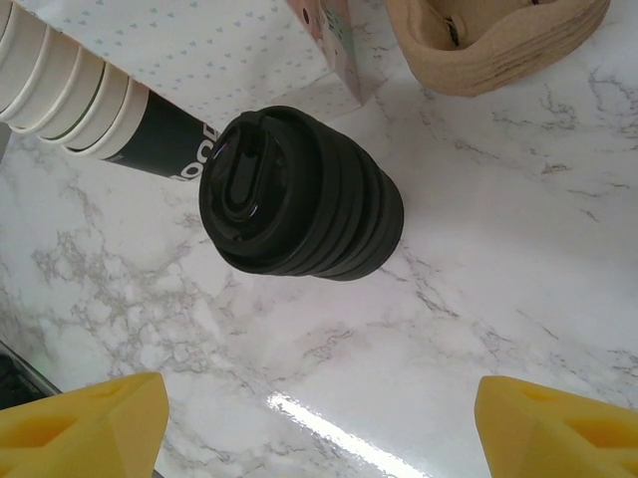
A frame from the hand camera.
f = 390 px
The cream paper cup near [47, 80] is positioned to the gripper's left.
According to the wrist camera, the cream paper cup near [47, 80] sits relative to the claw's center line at 2.5 inches up.
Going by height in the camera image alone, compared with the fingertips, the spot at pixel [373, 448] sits lower.
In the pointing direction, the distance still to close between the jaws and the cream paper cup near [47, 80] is 6.9 inches.
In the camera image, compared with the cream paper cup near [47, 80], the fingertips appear lower.
